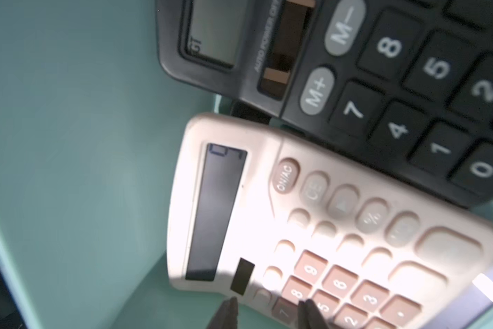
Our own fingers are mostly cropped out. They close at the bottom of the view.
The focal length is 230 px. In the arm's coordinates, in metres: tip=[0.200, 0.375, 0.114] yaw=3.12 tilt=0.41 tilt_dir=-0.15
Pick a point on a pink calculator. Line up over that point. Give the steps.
Pink calculator: pixel (343, 245)
Going straight down, the gripper lands at: (297, 255)
Error right in the picture ~ 0.022 m
Error up in the picture ~ 0.011 m
Picture right, in the arm's axes = (cos(yaw), sin(yaw)) = (cos(3.12), sin(3.12)) = (-1.000, 0.022)
Picture up, in the arm's axes = (-sin(yaw), cos(yaw)) = (-0.022, -1.000)
Move = error right * picture right + error up * picture up = 0.022 * (-1.000, 0.022) + 0.011 * (-0.022, -1.000) = (-0.022, -0.011) m
Goal = tip + move = (0.200, 0.375) + (-0.022, -0.011) = (0.178, 0.364) m
Length of the move = sqrt((-0.022)**2 + (-0.011)**2) = 0.025 m
Lined up before moving (within 0.02 m)? 0.025 >= 0.02, so no
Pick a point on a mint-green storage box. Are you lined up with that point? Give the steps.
Mint-green storage box: pixel (54, 154)
Going straight down, the gripper lands at: (297, 255)
Error right in the picture ~ -0.069 m
Error up in the picture ~ 0.060 m
Picture right, in the arm's axes = (cos(yaw), sin(yaw)) = (cos(3.12), sin(3.12)) = (-1.000, 0.022)
Picture up, in the arm's axes = (-sin(yaw), cos(yaw)) = (-0.022, -1.000)
Move = error right * picture right + error up * picture up = -0.069 * (-1.000, 0.022) + 0.060 * (-0.022, -1.000) = (0.068, -0.062) m
Goal = tip + move = (0.200, 0.375) + (0.068, -0.062) = (0.268, 0.313) m
Length of the move = sqrt(0.068**2 + (-0.062)**2) = 0.092 m
Lined up (within 0.02 m)? 0.092 >= 0.02, so no
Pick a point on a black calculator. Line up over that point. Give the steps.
Black calculator: pixel (451, 81)
Going straight down, the gripper lands at: (297, 255)
Error right in the picture ~ 0.047 m
Error up in the picture ~ 0.081 m
Picture right, in the arm's axes = (cos(yaw), sin(yaw)) = (cos(3.12), sin(3.12)) = (-1.000, 0.022)
Picture up, in the arm's axes = (-sin(yaw), cos(yaw)) = (-0.022, -1.000)
Move = error right * picture right + error up * picture up = 0.047 * (-1.000, 0.022) + 0.081 * (-0.022, -1.000) = (-0.049, -0.080) m
Goal = tip + move = (0.200, 0.375) + (-0.049, -0.080) = (0.151, 0.295) m
Length of the move = sqrt((-0.049)**2 + (-0.080)**2) = 0.094 m
Lined up before moving (within 0.02 m)? 0.094 >= 0.02, so no
